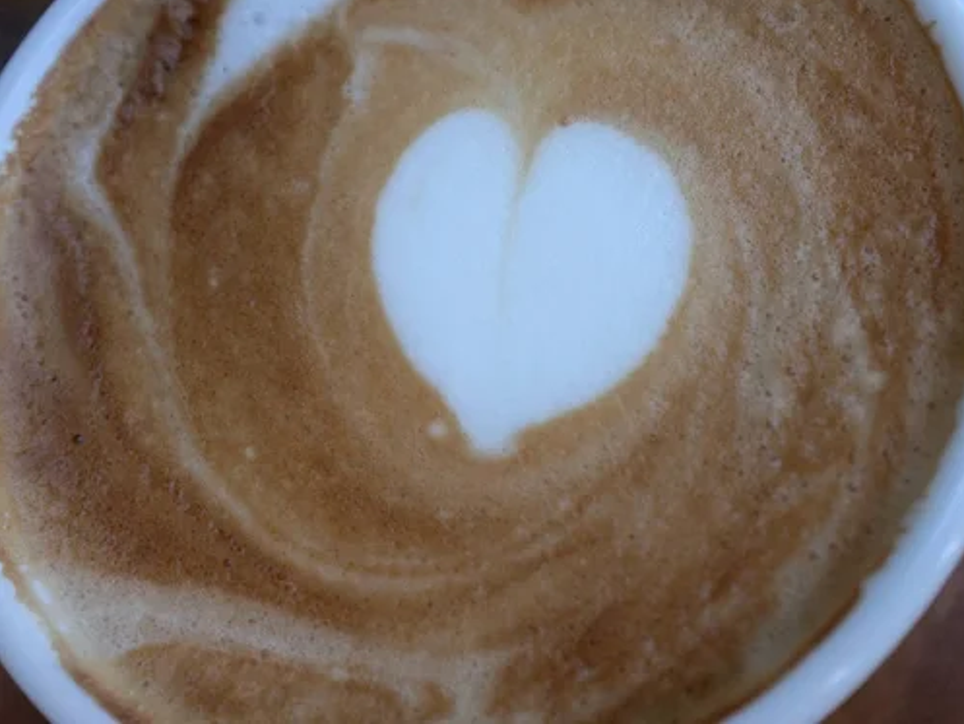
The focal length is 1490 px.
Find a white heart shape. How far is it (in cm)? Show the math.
Location: (528, 268)
Edges: (423, 373), (652, 152)
Size in the image = √((652 − 423)² + (373 − 152)²) = 318 px
Physical size ≈ 2.8 cm
Depth = focal length × physical size ÷ size in the image = 1490 × 2.8 ÷ 318 = 13.1 cm
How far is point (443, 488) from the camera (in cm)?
12.7
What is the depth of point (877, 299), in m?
0.122
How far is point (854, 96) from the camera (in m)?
0.126
